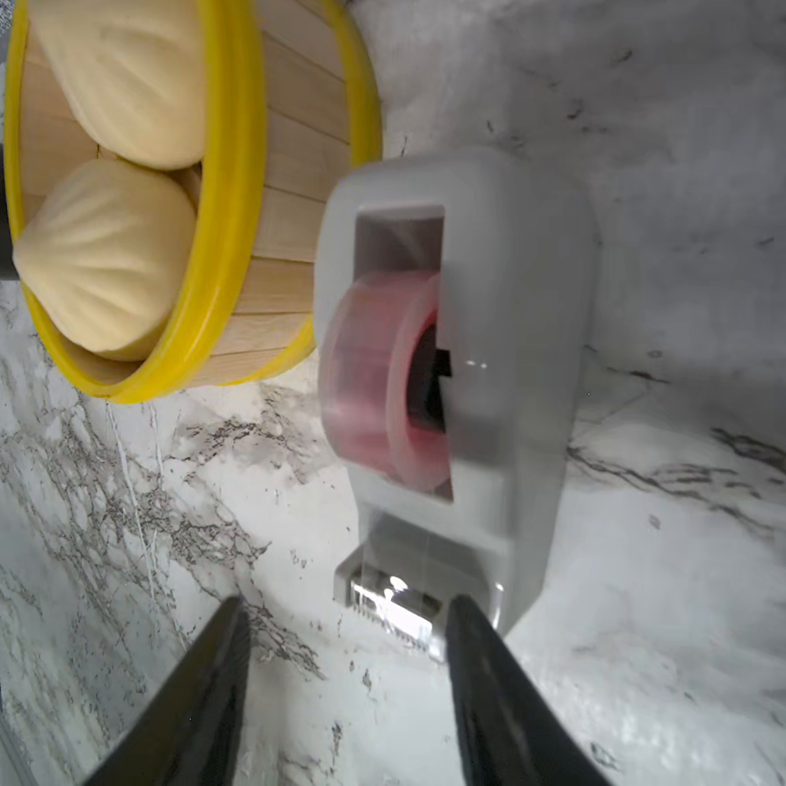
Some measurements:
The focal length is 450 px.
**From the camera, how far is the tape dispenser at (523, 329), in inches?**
Roughly 3.6 in.

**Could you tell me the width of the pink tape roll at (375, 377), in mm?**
Around 24 mm, I'd say.

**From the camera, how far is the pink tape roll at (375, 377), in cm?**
Close to 9.1 cm.

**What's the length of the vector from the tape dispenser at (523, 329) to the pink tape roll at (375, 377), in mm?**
Roughly 32 mm.

